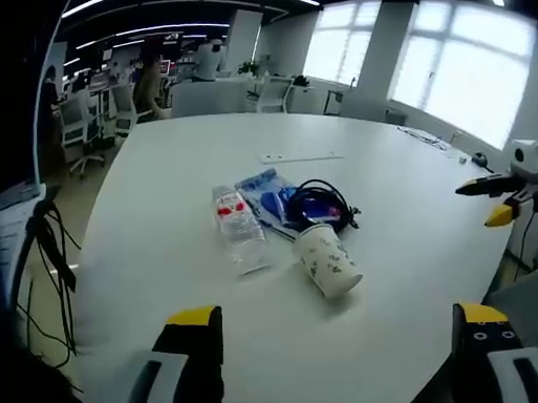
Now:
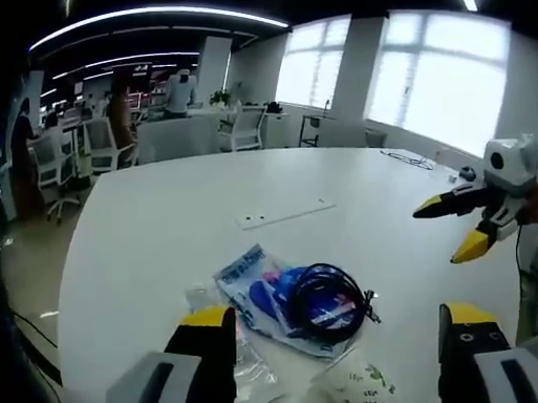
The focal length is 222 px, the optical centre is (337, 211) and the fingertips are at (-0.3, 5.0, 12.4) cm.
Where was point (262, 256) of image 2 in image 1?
[276, 177]
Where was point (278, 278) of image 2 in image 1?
[285, 190]
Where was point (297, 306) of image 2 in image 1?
[295, 207]
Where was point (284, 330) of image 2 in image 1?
[282, 222]
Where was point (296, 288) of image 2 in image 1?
[295, 195]
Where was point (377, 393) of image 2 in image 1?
[339, 259]
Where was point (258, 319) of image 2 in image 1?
[263, 214]
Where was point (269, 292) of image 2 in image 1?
[276, 200]
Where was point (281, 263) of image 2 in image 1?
[290, 184]
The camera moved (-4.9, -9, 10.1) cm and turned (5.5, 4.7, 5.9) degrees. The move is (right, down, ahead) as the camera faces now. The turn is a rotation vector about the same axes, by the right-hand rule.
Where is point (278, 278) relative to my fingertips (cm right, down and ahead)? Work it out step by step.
Match in image 1: (285, 190)
Lens distortion: too large to triangulate
Depth ≈ 30.8 cm
Right of the camera ≈ -8.7 cm
Down from the camera ≈ 9.9 cm
Offset = (right, down, depth) - fingertips = (-8.7, 9.9, 30.8) - (-0.3, 5.0, 12.4) = (-8.4, 4.9, 18.4) cm
Between the fingers? no
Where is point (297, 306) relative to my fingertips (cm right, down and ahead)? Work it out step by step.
Match in image 1: (295, 207)
Lens distortion: too large to triangulate
Depth ≈ 26.4 cm
Right of the camera ≈ -5.2 cm
Down from the camera ≈ 12.3 cm
Offset = (right, down, depth) - fingertips = (-5.2, 12.3, 26.4) - (-0.3, 5.0, 12.4) = (-4.9, 7.3, 14.0) cm
Between the fingers? no
